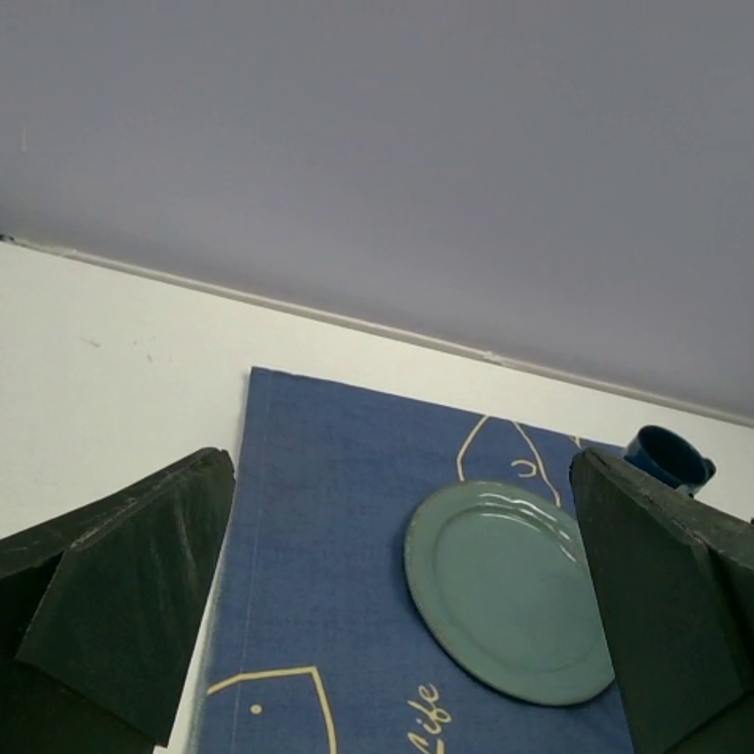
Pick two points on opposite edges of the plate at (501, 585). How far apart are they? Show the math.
Real size ≈ 20.8 cm
Opposite edges: (475, 482), (529, 701)
Size in pixels = sqrt((529 - 475)^2 + (701 - 482)^2) = 226 px
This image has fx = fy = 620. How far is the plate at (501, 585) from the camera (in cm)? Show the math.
Distance from the camera = focal length * real size / size in pixels = 620 * 20.8 / 226 = 57.1 cm
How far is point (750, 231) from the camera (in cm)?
78.3
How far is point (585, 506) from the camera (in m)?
0.142
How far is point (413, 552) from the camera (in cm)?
52.5
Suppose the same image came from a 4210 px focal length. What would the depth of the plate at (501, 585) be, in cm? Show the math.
Distance from the camera = focal length * real size / size in pixels = 4210 * 20.8 / 226 = 387.5 cm
